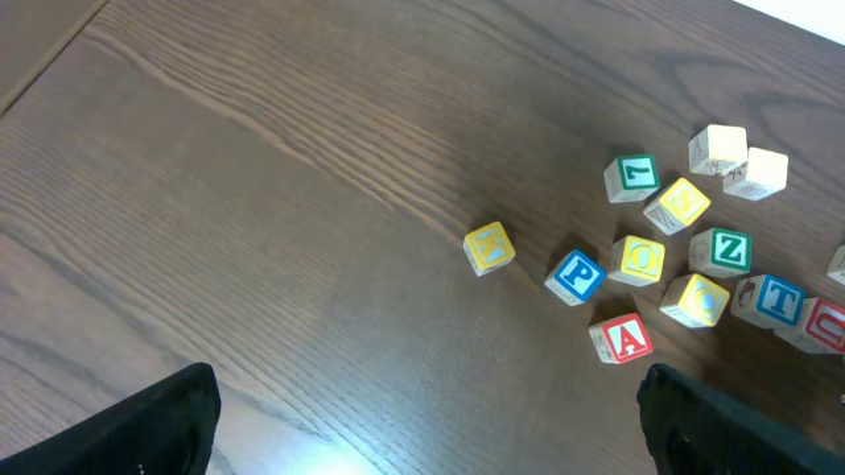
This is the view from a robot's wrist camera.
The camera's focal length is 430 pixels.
Input: Distance between end-effector fingertips and the lone yellow block at (x=491, y=247)?
Options: 49.4 centimeters | 101.3 centimeters | 11.8 centimeters | 24.2 centimeters
Output: 24.2 centimeters
